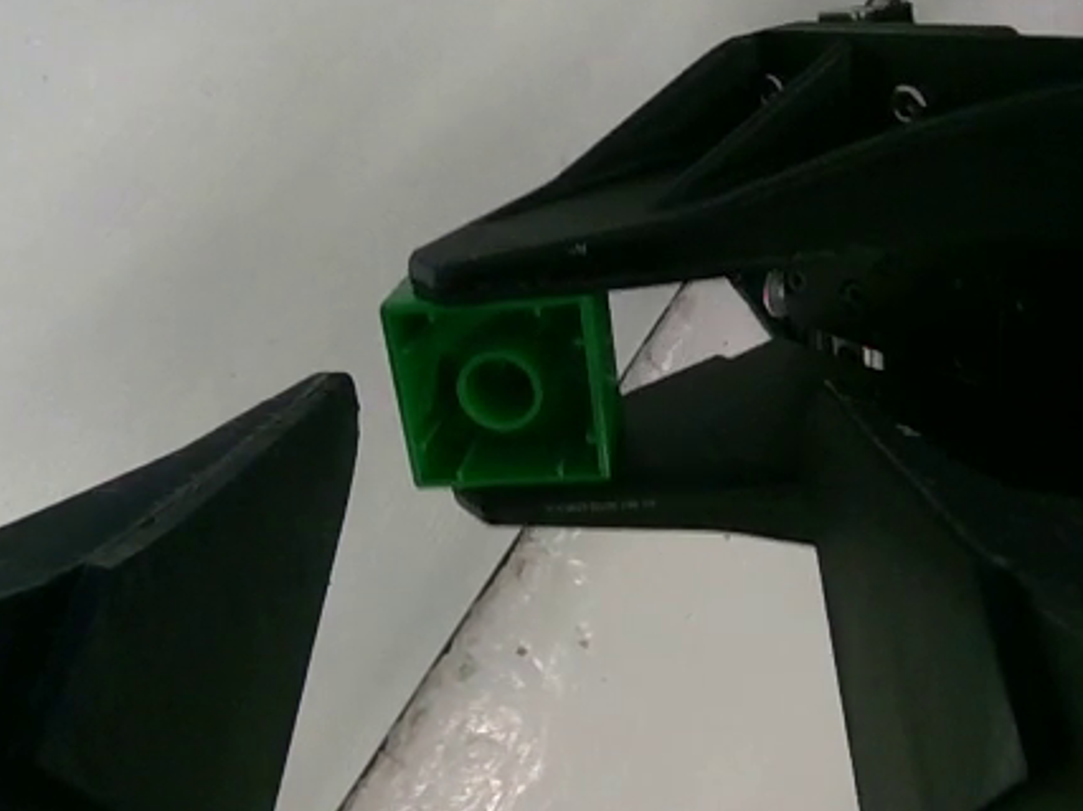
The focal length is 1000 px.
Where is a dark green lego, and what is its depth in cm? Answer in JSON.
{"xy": [505, 383], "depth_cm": 15.6}
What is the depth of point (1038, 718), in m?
0.07
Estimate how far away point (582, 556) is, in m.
0.45
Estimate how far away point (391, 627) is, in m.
0.39
